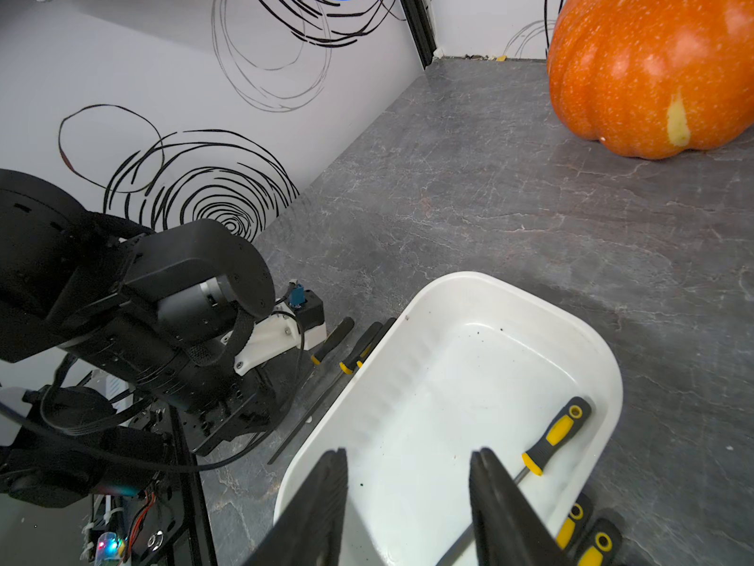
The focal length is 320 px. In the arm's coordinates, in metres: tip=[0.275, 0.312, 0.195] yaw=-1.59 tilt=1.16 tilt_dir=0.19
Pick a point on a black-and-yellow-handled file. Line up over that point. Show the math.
Black-and-yellow-handled file: at (575, 413)
Where the gripper would land: (515, 512)
Offset right in the picture ≈ 0.055 m
Offset up in the picture ≈ 0.055 m
Picture right, in the arm's axes = (cos(yaw), sin(yaw)) = (cos(-1.59), sin(-1.59)) = (-0.019, -1.000)
Picture up, in the arm's axes = (-sin(yaw), cos(yaw)) = (1.000, -0.019)
Move = offset right · picture right + offset up · picture up = 0.055 · (-0.019, -1.000) + 0.055 · (1.000, -0.019) = (0.054, -0.056) m
Target = tip + move = (0.275, 0.312) + (0.054, -0.056) = (0.329, 0.256) m
Length of the move = √(0.054² + (-0.056)²) = 0.078 m
Lined up already (within 0.02 m)? 0.078 ≥ 0.02, so no
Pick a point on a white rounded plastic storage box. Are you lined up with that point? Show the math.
White rounded plastic storage box: at (483, 358)
Where the gripper would land: (515, 512)
Offset right in the picture ≈ -0.006 m
Offset up in the picture ≈ 0.109 m
Picture right, in the arm's axes = (cos(yaw), sin(yaw)) = (cos(-1.59), sin(-1.59)) = (-0.019, -1.000)
Picture up, in the arm's axes = (-sin(yaw), cos(yaw)) = (1.000, -0.019)
Move = offset right · picture right + offset up · picture up = -0.006 · (-0.019, -1.000) + 0.109 · (1.000, -0.019) = (0.109, 0.004) m
Target = tip + move = (0.275, 0.312) + (0.109, 0.004) = (0.384, 0.316) m
Length of the move = √(0.109² + 0.004²) = 0.109 m
Lined up (within 0.02 m)? 0.109 ≥ 0.02, so no
